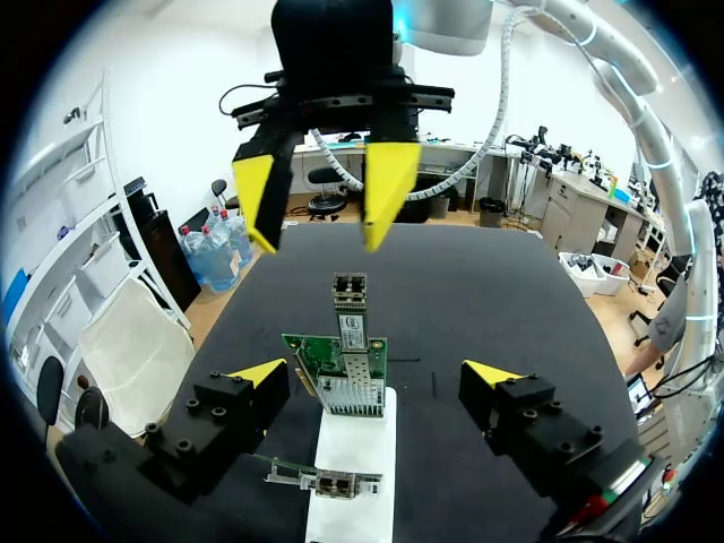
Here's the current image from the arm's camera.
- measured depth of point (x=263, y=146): 0.3ft
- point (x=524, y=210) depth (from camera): 6.6ft
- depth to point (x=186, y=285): 4.6ft
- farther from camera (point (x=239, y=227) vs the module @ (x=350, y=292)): point (x=239, y=227)
